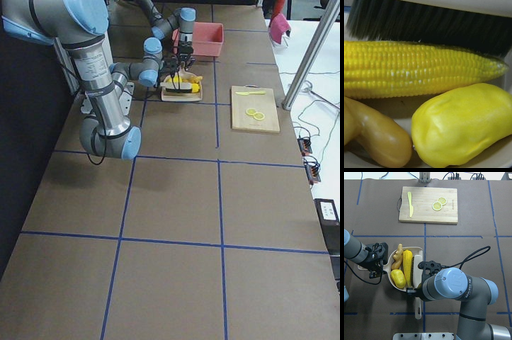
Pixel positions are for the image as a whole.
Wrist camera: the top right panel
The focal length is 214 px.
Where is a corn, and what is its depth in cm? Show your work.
Position in the image: (394, 71)
Edges: (399, 42), (399, 96)
Size in pixels = 96 − 42 = 54 px
True size ≈ 4.5 cm
Depth = focal length × true size / size in pixels = 214 × 4.5 / 54 = 17.8 cm
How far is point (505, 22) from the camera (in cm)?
17.5
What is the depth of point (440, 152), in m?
0.15
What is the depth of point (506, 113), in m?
0.16
